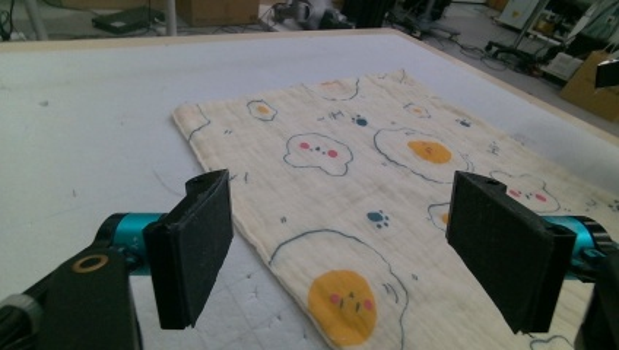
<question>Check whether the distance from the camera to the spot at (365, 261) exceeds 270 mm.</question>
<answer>no</answer>
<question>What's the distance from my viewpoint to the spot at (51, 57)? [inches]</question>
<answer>10.9 in or so.</answer>
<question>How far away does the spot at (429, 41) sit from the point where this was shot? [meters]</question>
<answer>About 3.001 m.</answer>
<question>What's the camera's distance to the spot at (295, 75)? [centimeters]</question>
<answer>The spot at (295, 75) sits about 34.5 cm away.</answer>
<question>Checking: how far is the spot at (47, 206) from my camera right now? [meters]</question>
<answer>Estimated at 0.164 m.</answer>
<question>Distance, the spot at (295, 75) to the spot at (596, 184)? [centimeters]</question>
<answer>Just about 31.4 cm.</answer>
